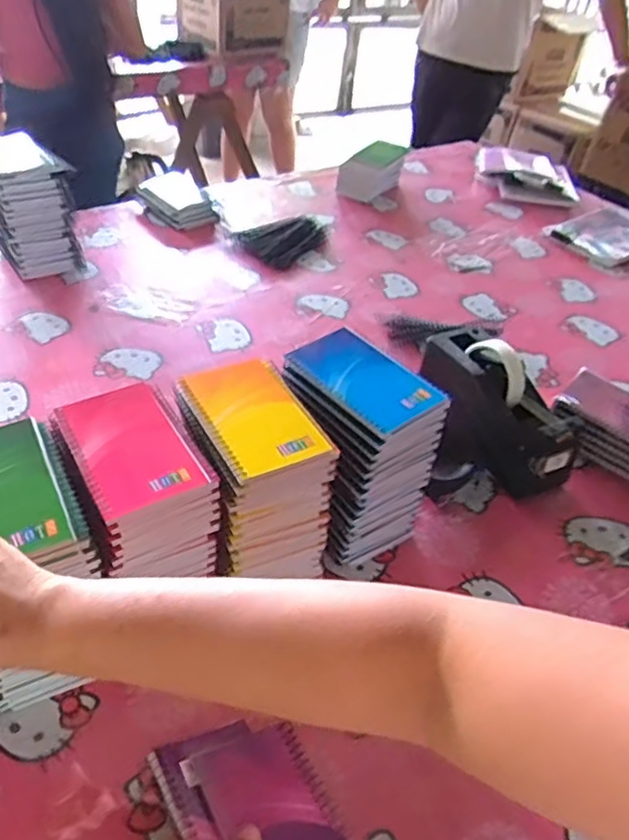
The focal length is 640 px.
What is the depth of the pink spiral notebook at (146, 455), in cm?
50.3
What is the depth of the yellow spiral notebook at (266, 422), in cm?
53.7
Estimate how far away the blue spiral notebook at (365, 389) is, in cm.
57.9
